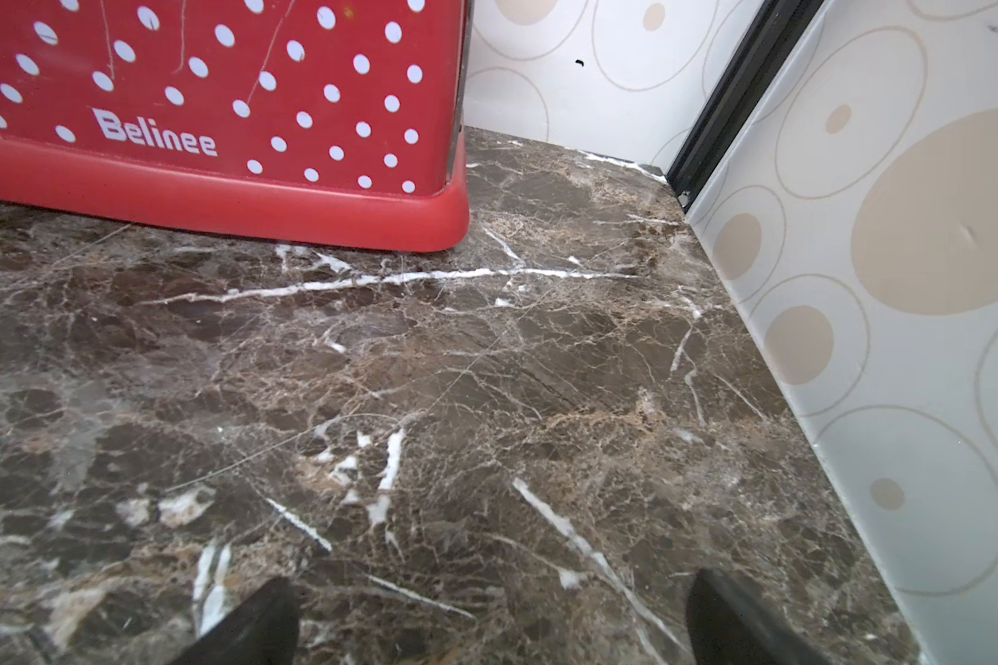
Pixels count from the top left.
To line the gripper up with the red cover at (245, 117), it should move 0.108 m left and 0.097 m up.
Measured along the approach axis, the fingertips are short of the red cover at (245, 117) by 0.132 m.
